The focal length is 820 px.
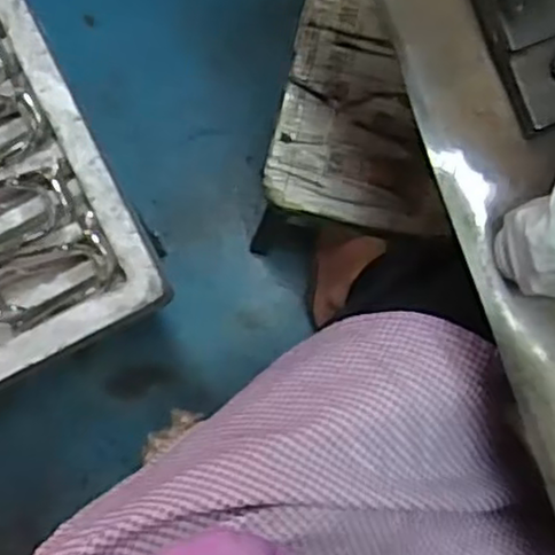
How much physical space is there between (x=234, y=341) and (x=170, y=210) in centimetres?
21.9

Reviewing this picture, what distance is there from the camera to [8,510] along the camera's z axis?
3.972ft

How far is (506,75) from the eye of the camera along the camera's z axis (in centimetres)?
42.2

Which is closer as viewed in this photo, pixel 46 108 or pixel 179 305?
pixel 46 108

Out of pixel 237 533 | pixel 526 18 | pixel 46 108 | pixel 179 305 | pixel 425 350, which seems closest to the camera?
pixel 526 18

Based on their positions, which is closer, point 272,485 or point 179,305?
point 272,485

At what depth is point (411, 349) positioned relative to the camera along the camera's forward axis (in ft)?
1.770

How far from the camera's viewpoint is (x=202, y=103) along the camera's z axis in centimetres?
125.8

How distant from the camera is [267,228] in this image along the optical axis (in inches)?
48.19

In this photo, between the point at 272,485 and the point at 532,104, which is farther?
the point at 272,485

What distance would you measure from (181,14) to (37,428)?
2.215 feet

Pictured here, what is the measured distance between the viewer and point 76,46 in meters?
1.265

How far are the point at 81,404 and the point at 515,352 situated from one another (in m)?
0.911

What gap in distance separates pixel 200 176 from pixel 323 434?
807 mm

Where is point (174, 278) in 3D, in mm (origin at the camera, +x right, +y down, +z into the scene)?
(-153, 1, 1214)

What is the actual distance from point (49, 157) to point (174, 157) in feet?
1.840

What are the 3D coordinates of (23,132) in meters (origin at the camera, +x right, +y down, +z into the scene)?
(-0.217, -0.124, 0.694)

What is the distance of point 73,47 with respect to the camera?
1.264 m

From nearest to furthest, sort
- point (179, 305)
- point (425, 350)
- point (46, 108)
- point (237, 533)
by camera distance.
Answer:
point (237, 533)
point (425, 350)
point (46, 108)
point (179, 305)

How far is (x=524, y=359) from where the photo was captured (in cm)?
42.4

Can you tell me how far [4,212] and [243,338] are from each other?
60.2cm

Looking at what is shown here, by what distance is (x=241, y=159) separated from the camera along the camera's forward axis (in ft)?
4.073

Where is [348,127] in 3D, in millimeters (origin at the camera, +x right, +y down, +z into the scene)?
(74, -157, 861)
